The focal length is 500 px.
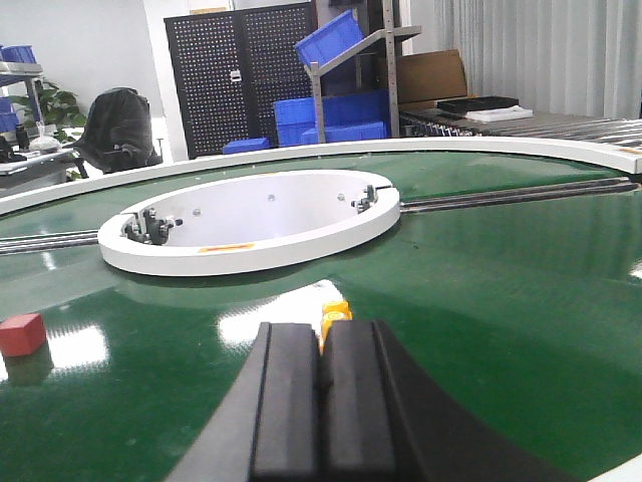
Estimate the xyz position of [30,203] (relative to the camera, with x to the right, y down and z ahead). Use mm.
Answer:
(-830, -65, 1429)

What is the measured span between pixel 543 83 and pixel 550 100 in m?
0.122

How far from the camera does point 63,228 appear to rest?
41.86 inches

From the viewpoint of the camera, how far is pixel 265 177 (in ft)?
4.281

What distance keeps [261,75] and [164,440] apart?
449.0 centimetres

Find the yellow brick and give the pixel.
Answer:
(335, 315)

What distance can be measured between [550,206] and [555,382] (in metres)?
0.557

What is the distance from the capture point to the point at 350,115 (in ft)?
11.106

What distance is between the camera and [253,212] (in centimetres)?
130.6

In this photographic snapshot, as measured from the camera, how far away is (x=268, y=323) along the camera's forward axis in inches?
4.22

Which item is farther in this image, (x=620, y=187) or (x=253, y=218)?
(x=253, y=218)

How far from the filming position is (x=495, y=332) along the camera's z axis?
499 millimetres

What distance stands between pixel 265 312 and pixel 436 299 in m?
0.202

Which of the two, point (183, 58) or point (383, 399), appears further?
point (183, 58)

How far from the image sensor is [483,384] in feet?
1.355

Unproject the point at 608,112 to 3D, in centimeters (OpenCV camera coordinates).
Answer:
(134.3, -53.0, 233.8)

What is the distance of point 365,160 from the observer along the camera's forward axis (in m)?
1.626

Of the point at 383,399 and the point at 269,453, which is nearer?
the point at 269,453
